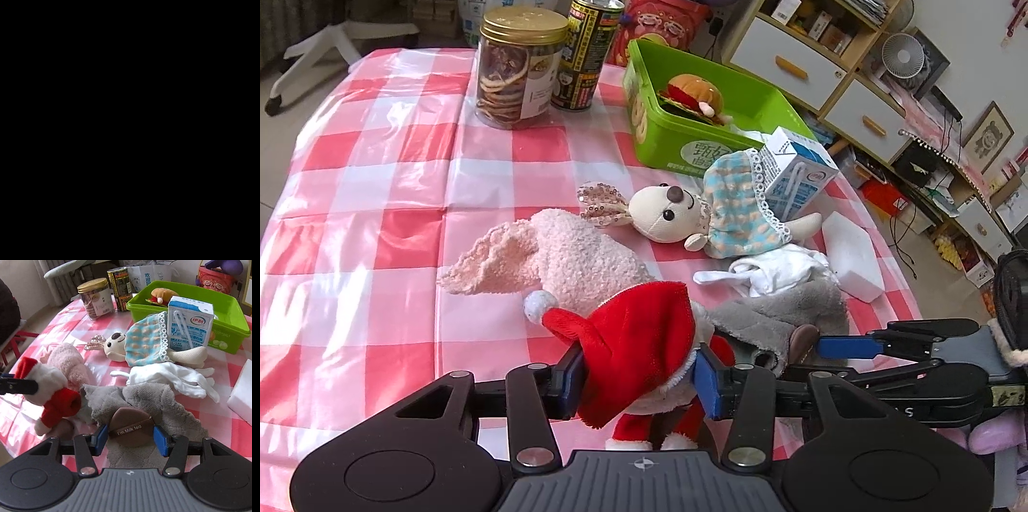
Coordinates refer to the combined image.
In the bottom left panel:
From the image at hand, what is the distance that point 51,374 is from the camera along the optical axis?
0.552 feet

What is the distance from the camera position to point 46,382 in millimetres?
164

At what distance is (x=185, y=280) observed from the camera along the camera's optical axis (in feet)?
3.125

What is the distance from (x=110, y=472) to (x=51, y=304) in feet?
6.115

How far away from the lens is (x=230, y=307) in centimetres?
28.6

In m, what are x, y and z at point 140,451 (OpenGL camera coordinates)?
(0.017, -0.079, -0.163)

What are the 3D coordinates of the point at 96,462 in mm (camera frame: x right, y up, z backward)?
(-40, -100, -168)

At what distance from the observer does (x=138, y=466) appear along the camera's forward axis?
6.14 inches

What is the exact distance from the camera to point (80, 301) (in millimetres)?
502

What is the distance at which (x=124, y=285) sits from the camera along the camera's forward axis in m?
0.307

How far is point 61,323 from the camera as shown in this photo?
0.418 metres

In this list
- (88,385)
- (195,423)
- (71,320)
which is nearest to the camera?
(195,423)

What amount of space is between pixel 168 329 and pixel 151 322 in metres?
0.035

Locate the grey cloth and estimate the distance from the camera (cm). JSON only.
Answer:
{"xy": [148, 399], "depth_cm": 15.5}

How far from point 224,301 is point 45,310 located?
178.3 centimetres

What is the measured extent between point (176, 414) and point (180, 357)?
83mm

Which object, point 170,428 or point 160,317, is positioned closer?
point 170,428

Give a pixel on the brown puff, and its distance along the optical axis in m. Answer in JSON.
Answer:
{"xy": [132, 426], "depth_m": 0.135}

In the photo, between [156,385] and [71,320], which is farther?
[71,320]
